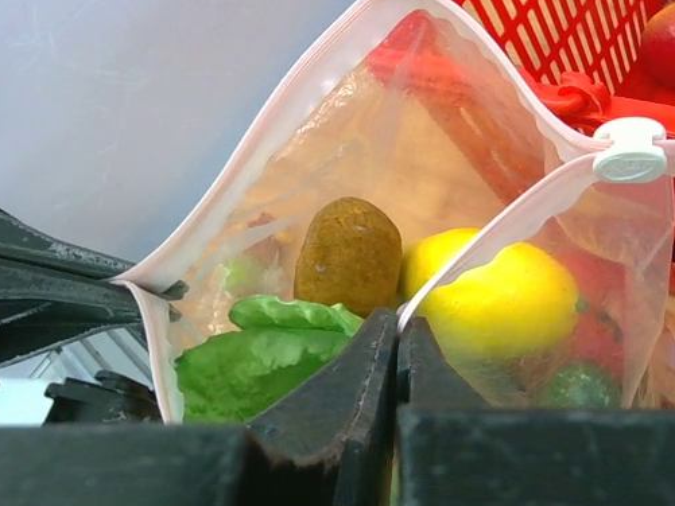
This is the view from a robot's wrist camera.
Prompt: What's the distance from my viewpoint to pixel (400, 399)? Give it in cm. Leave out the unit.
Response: 9.9

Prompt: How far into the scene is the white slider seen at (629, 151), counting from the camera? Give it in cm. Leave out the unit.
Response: 12.7

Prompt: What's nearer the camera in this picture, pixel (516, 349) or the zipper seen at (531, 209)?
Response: zipper seen at (531, 209)

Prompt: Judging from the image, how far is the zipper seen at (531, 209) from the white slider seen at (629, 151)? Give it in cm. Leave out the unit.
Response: 2.7

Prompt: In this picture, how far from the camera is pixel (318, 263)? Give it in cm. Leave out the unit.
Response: 23.0

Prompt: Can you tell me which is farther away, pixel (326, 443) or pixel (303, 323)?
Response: pixel (303, 323)

